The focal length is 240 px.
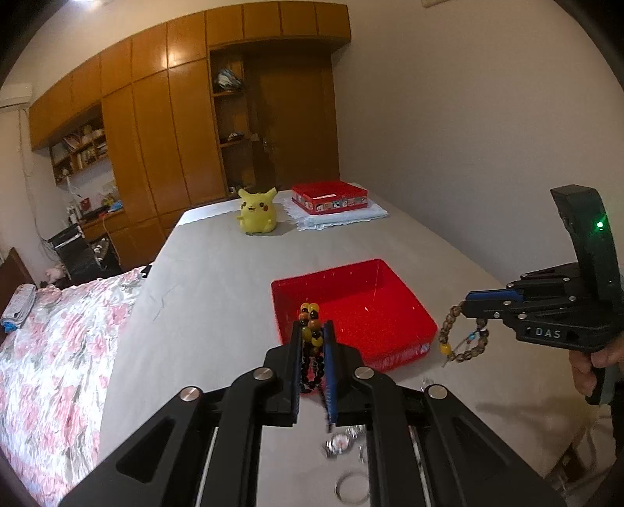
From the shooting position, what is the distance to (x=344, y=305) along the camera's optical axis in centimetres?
50.9

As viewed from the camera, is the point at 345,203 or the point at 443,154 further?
the point at 443,154

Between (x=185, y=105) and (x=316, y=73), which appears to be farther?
(x=316, y=73)

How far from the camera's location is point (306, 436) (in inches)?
11.09

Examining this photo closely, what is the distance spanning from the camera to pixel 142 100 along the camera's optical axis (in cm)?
133.0

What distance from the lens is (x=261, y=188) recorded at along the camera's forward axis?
2.693 m

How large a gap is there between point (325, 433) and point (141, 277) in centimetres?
147.9

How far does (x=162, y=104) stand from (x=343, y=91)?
1.813 m

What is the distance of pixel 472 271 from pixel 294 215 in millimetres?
649

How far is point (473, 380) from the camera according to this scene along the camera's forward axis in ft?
1.031

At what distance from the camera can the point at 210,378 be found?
368mm

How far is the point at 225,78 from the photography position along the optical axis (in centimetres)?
154.6

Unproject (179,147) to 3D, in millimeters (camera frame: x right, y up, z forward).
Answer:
(-1187, 1045, 1706)

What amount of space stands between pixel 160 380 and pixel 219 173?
6.540 feet

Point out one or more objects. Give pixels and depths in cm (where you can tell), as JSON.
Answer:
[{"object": "red tin", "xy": [329, 197], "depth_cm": 85.3}, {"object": "floral quilt", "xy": [50, 343]}, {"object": "empty red tray", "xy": [362, 305], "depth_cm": 50.5}, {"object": "yellow plush toy", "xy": [257, 212], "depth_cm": 75.9}, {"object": "ring", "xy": [351, 487]}, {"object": "wristwatch", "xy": [339, 445], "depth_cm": 26.3}]

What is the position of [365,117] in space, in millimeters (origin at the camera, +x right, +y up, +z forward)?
(478, 1341, 1855)

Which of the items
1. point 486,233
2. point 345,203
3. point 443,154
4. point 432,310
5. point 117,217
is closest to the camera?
point 432,310

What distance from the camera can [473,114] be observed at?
32.29 inches
